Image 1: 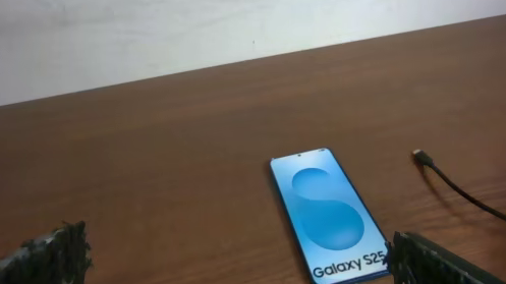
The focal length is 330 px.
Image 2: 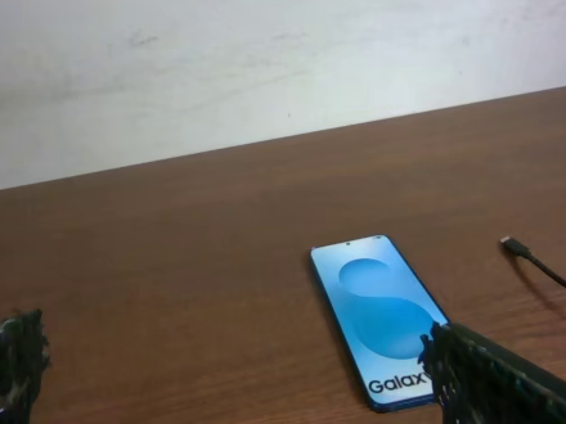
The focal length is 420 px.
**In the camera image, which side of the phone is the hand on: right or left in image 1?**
Left.

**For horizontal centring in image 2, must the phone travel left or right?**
Left.

